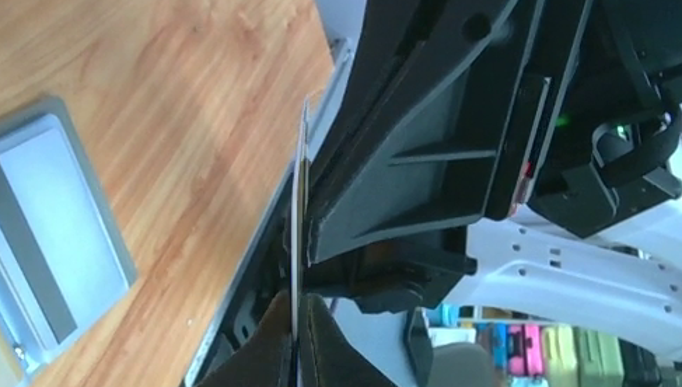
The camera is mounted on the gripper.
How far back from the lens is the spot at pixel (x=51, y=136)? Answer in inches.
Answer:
It's roughly 10.4 inches from the lens.
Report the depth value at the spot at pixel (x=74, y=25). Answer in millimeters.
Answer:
About 299 millimeters from the camera.
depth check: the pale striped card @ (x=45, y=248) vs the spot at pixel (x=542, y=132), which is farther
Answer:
The pale striped card @ (x=45, y=248) sits farther back.
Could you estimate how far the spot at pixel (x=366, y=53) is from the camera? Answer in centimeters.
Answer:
Approximately 18.4 centimeters.
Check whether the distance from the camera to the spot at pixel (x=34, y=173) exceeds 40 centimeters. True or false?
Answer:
False
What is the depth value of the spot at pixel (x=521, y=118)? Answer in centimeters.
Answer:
20.4 centimeters, roughly.
